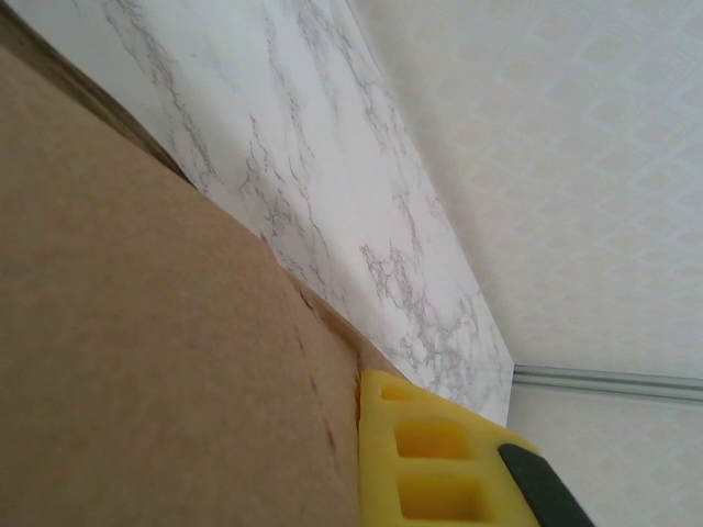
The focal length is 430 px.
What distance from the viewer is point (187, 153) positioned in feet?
0.792

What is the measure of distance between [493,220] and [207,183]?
16.91 inches

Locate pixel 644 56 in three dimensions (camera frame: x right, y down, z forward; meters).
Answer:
(0.252, -0.176, 0.365)

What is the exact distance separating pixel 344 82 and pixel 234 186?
0.169 m

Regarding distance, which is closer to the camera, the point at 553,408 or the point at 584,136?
the point at 584,136

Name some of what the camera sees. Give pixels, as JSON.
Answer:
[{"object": "brown sheet", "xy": [132, 331]}]

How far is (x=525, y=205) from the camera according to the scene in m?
0.541

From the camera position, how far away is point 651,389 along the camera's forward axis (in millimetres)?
744

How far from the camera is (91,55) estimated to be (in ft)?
0.655

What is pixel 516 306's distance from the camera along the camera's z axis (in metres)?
0.718

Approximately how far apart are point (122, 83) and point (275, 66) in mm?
122

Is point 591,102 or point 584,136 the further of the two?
point 584,136

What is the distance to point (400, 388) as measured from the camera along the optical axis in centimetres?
8.2

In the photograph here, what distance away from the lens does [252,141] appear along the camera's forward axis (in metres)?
0.283

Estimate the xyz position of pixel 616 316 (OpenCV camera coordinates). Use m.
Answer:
(0.407, 0.084, 0.650)

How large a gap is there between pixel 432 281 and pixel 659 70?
295mm

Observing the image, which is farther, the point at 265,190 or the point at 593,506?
the point at 593,506

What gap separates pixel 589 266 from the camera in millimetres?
584
